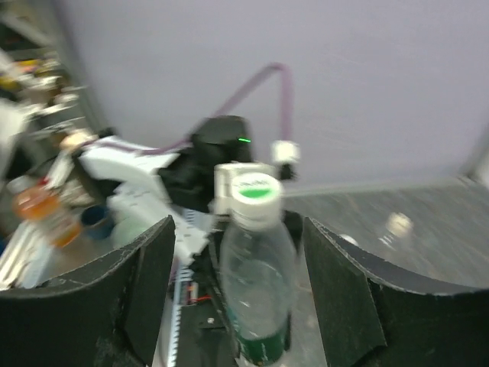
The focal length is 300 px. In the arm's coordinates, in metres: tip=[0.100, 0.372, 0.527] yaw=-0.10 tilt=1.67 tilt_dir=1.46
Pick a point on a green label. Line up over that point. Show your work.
Green label: pixel (263, 352)
Where the gripper would land: (249, 320)
Error right in the image ≈ 0.011 m
Error up in the image ≈ -0.009 m
Image right, in the arm's axes = (cos(yaw), sin(yaw)) = (cos(-0.10), sin(-0.10)) = (0.995, -0.100)
Image up, in the arm's axes = (-sin(yaw), cos(yaw)) = (0.100, 0.995)
Move = error right × image right + error up × image up = 0.011 × (0.995, -0.100) + (-0.009) × (0.100, 0.995) = (0.010, -0.010) m
Target = tip + move = (0.100, 0.372) + (0.010, -0.010) = (0.110, 0.362) m
Distance to move = √(0.010² + (-0.010)²) = 0.014 m
Already lined up (within 0.02 m)? 0.014 < 0.02, so yes
